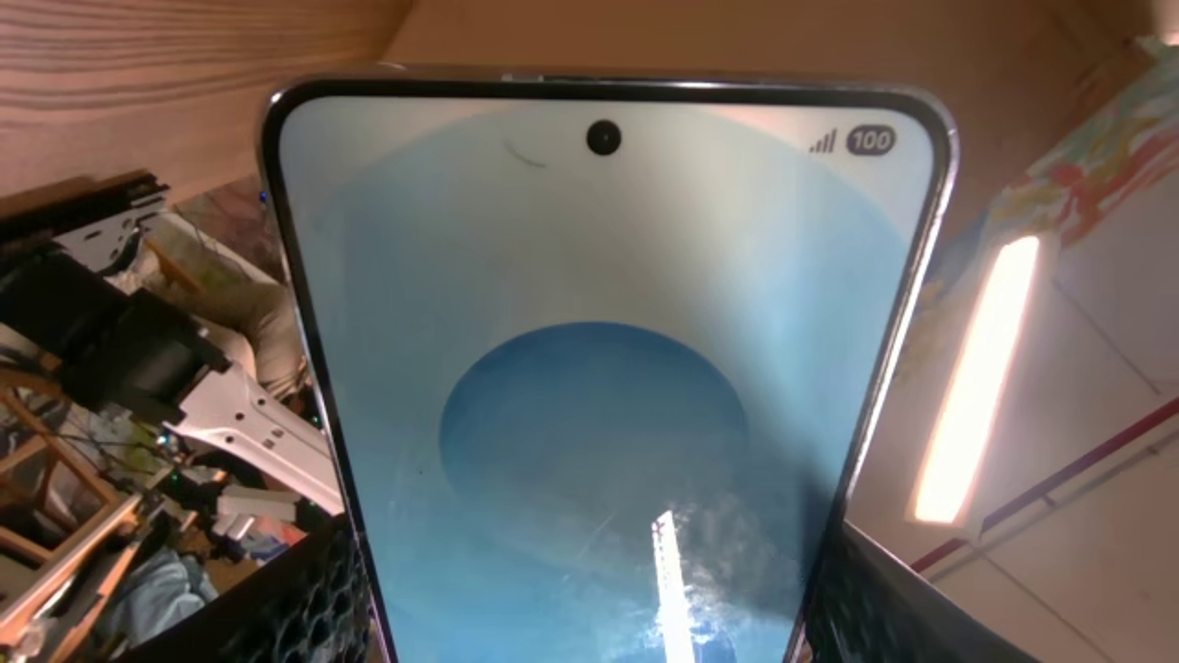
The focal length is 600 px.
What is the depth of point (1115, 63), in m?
0.752
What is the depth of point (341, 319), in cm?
7.0
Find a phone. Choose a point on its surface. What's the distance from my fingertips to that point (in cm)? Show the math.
Where the fingertips would meet: at (584, 544), depth ≈ 9.5 cm
Phone: at (608, 258), depth ≈ 6.6 cm
Ahead = object depth − fingertip depth = 6.6 − 9.5 = -2.9 cm
Right of the fingertips ≈ 0.3 cm
Down from the fingertips ≈ -4.2 cm
Straight-line distance = √(ahead² + right² + down²) = √((-2.9)² + 0.3² + (-4.2)²) = 5.1 cm
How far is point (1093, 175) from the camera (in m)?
2.240
